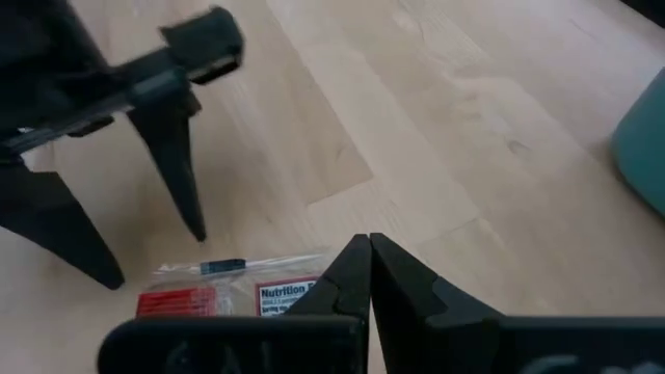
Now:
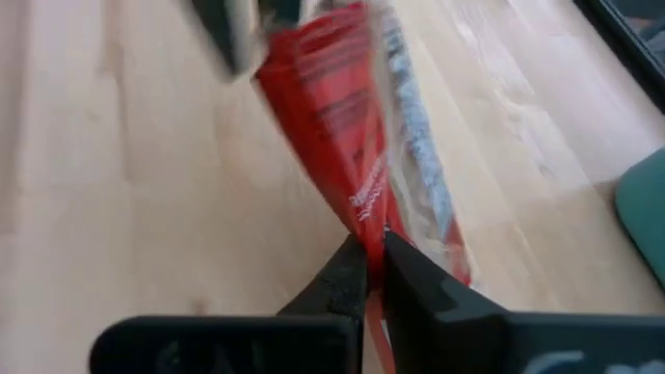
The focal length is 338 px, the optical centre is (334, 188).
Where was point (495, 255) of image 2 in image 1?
[458, 262]
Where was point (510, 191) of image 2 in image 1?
[473, 181]
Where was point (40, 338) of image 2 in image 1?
out of view
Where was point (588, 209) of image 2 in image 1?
[580, 177]
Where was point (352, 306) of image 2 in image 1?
on the gripper
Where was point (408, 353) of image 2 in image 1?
on the gripper
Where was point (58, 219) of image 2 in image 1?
out of view
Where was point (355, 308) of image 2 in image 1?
on the gripper
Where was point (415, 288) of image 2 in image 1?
on the gripper
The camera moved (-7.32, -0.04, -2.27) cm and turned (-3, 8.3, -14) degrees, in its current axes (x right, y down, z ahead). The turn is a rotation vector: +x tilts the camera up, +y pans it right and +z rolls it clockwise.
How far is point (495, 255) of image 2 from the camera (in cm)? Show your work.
Same point in image 1: (458, 262)
Lens distortion: small
Without the rotation = (458, 262) rotated by (3, -8.3, 14) degrees = (386, 262)
Disparity in x = 386 - 495 = -109 px
Pixels from centre = 386 - 334 = 52 px
Depth = (focal length × move right - pixels from centre × move ahead) / disparity = (338 × (-7.32) - 52 × (-2.27)) / (-109) = (-2474.16 - (-118.04)) / (-109) = -2356.12 / (-109) = 21.6 cm
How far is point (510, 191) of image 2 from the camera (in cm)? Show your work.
Same point in image 1: (473, 181)
Lens distortion: small
Without the rotation = (473, 181) rotated by (3, -8.3, 14) degrees = (419, 191)
Disparity in x = 419 - 510 = -91 px
Pixels from centre = 419 - 334 = 85 px
Depth = (focal length × move right - pixels from centre × move ahead) / disparity = (338 × (-7.32) - 85 × (-2.27)) / (-91) = (-2474.16 - (-192.95)) / (-91) = -2281.21 / (-91) = 25.1 cm
